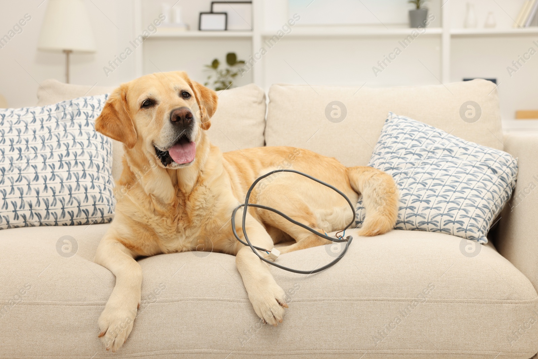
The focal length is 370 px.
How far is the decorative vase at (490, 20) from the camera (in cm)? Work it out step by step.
Opposite edges: (490, 11), (490, 28)
Actual size ≈ 16.5 cm
Size in pixels = 28 − 11 = 17 px
Distance from the camera = focal length × actual size / size in pixels = 370 × 16.5 / 17 = 359.1 cm
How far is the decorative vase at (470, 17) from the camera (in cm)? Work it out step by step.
Opposite edges: (470, 2), (470, 28)
Actual size ≈ 25.0 cm
Size in pixels = 28 − 2 = 26 px
Distance from the camera = focal length × actual size / size in pixels = 370 × 25.0 / 26 = 355.8 cm
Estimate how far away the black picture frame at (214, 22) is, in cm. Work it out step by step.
Opposite edges: (199, 21), (227, 21)
Actual size ≈ 29.0 cm
Size in pixels = 227 − 199 = 28 px
Distance from the camera = focal length × actual size / size in pixels = 370 × 29.0 / 28 = 383.2 cm
